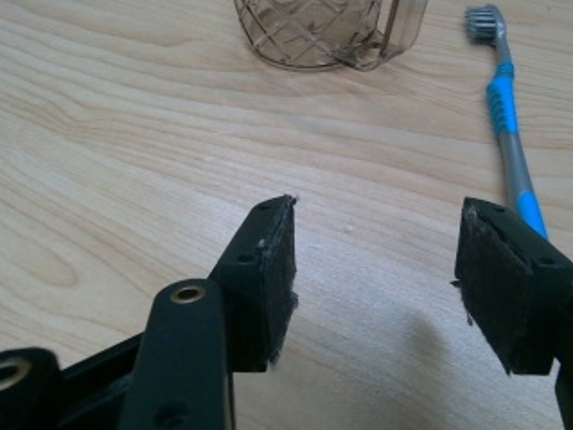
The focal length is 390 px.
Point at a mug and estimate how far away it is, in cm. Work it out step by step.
Position in the image: (309, 33)
Endpoints: (246, 34), (417, 34)
Apparent size = 417 - 246 = 171 px
True size ~ 8.0 cm
Depth = focal length * true size / apparent size = 390 * 8.0 / 171 = 18.2 cm
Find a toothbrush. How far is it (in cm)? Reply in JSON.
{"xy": [485, 26], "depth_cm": 20.2}
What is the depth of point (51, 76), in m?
0.19
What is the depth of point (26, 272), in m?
0.13
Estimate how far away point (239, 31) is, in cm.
21.1
